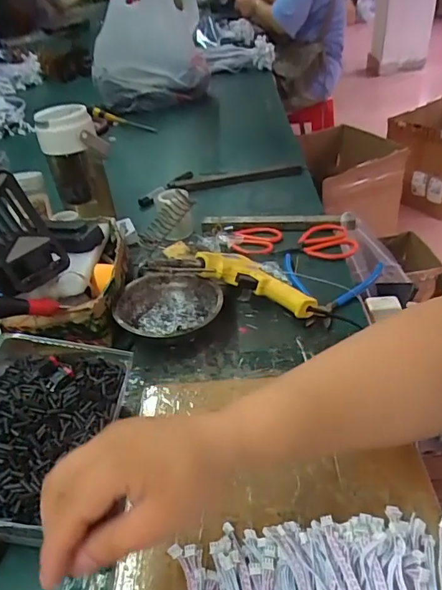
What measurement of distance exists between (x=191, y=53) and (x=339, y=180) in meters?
0.663

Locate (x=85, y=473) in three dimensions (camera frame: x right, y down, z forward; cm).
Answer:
(-7.6, 10.0, 24.9)

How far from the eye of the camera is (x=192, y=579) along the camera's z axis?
0.321 meters

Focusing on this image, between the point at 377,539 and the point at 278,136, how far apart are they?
43.25 inches

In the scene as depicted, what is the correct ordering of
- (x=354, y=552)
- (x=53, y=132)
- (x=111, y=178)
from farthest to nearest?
(x=111, y=178) → (x=53, y=132) → (x=354, y=552)

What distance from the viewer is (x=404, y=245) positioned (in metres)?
1.403

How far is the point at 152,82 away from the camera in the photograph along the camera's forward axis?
1.223 meters

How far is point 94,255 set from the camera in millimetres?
567

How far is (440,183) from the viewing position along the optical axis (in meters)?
1.999

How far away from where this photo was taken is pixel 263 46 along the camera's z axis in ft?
4.598

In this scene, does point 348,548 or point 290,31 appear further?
point 290,31

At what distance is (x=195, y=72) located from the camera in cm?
125.3

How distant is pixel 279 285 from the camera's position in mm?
566

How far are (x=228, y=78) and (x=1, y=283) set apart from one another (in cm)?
114.2

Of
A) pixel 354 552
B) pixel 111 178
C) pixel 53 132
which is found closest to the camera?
pixel 354 552

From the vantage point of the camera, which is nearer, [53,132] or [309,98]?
[53,132]

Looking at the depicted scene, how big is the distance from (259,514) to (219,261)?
30.4 cm

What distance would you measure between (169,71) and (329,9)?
3.158 ft

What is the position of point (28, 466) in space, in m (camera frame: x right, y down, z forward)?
(-0.161, 0.144, 0.376)

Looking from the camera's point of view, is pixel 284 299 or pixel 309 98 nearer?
pixel 284 299

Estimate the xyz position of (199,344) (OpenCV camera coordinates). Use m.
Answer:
(-0.025, 0.060, 0.540)

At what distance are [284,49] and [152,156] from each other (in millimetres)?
862

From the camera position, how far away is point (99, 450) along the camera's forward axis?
0.254 meters
